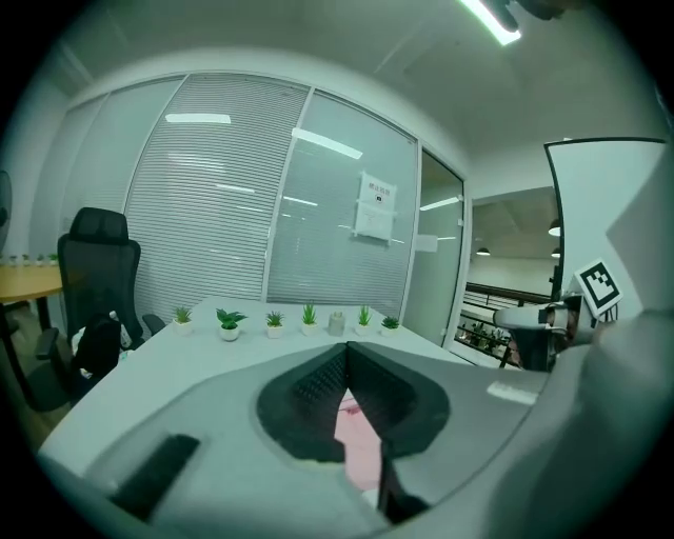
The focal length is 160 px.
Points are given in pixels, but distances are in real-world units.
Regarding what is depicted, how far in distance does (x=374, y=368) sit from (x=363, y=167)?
4.250 ft

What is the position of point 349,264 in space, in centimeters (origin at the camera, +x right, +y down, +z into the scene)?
(4.7, -0.9, 111.0)

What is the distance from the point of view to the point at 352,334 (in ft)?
2.065

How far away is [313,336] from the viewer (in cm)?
56.7

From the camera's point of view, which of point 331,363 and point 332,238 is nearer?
point 331,363

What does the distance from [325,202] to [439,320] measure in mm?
1815

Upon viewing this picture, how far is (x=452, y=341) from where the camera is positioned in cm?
171.4

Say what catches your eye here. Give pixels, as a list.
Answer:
- pink shirt (353, 420)

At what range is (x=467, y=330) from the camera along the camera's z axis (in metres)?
1.774

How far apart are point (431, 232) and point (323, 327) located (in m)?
1.476

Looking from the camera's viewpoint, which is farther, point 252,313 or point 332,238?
point 332,238

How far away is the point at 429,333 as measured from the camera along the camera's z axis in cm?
165.3

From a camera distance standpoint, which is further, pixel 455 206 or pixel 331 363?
pixel 455 206

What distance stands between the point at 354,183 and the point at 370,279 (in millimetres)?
719

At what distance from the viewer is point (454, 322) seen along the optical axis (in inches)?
66.58

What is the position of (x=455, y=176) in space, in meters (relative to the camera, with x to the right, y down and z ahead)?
(1.453, -1.157, 1.627)

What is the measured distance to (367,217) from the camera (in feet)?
3.661

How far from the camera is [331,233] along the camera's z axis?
1.042 meters
